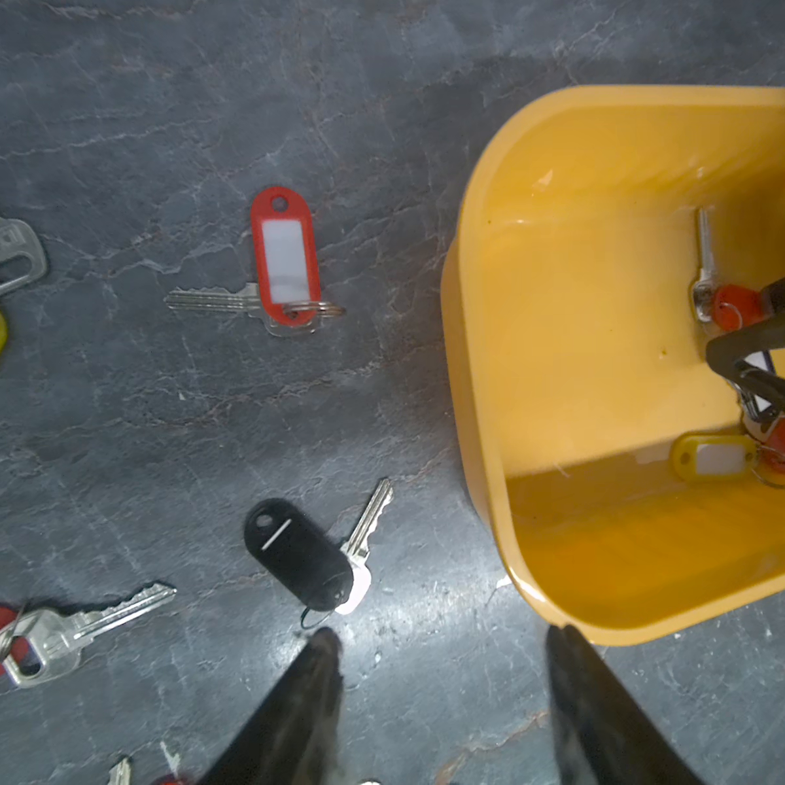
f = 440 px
1. To tow the yellow tag at pixel (707, 456) toward the nearer side edge of the picture, do you pull it left?
no
2. In standard pixel coordinates, does the yellow tag at pixel (707, 456) have a smaller x-coordinate than the red tag at pixel (284, 243)?
no
3. If you slide a sheet of paper up over the printed photo from its bottom edge, which of the red tag at pixel (284, 243) or the yellow tag at pixel (707, 456) gets hidden first?
the yellow tag
4. If a scanner read this picture from top to bottom, which of the yellow tag at pixel (707, 456) or the red tag at pixel (284, 243) would get scanned last?
the yellow tag
